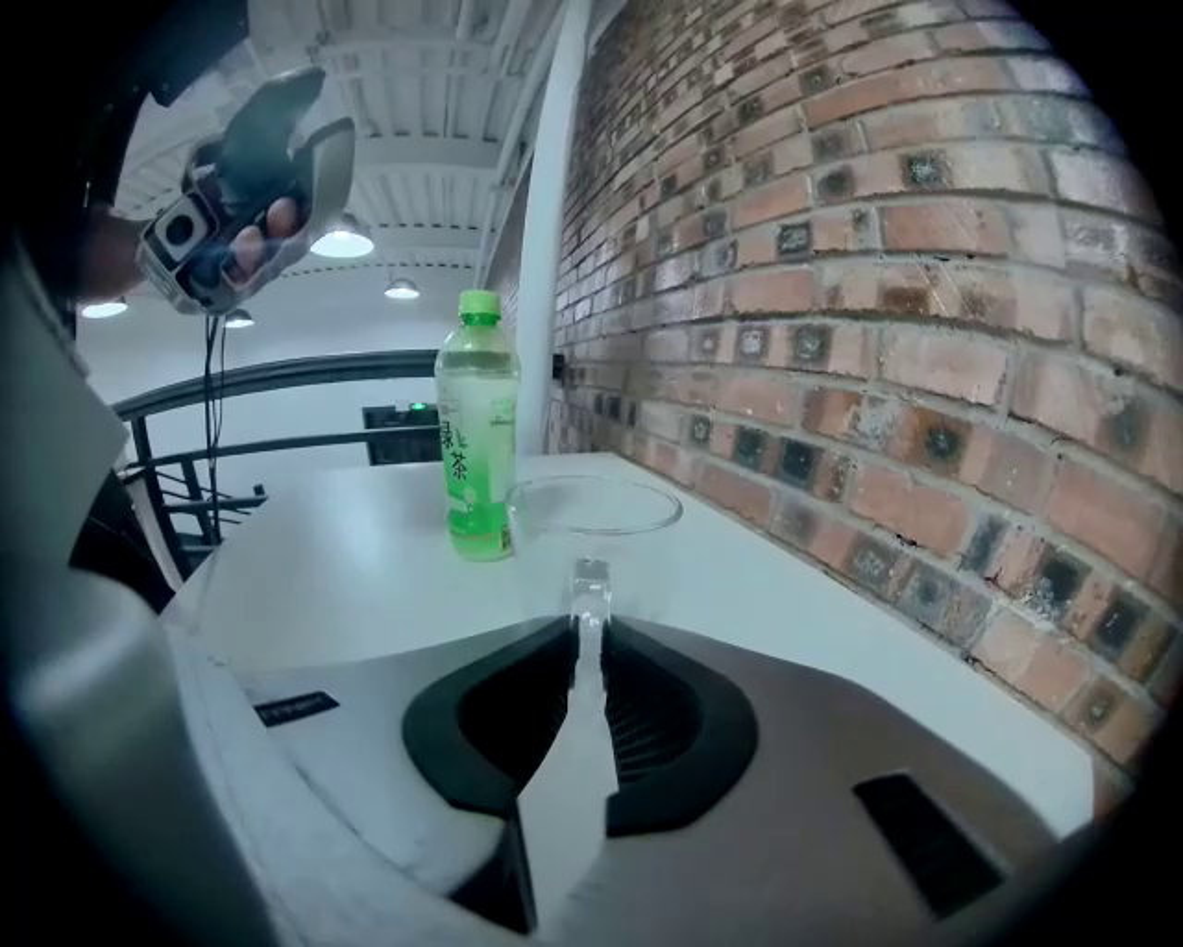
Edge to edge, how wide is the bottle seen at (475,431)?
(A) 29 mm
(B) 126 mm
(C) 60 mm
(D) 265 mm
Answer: (C)
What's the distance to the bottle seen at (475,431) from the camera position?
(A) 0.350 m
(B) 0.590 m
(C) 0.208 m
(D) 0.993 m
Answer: (C)
